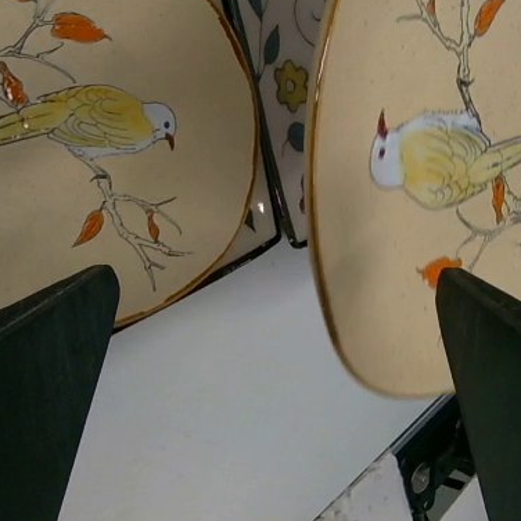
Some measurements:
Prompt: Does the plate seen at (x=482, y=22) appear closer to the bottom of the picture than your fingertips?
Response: No.

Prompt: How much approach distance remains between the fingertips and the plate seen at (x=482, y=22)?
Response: Looks like 98 mm.

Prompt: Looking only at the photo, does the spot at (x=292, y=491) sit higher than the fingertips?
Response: No.

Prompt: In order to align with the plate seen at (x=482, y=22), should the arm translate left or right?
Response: For the plate seen at (x=482, y=22), it's right.

